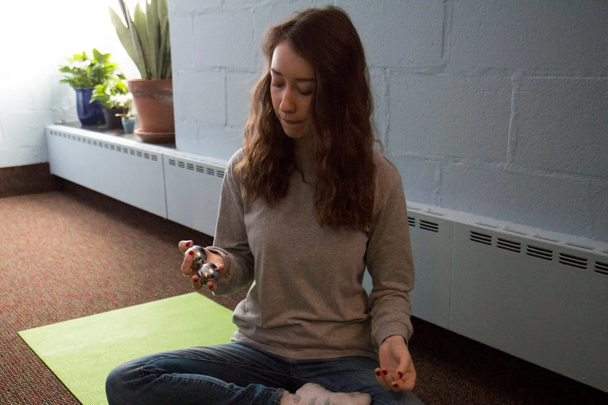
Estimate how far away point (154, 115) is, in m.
3.19
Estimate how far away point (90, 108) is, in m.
3.91
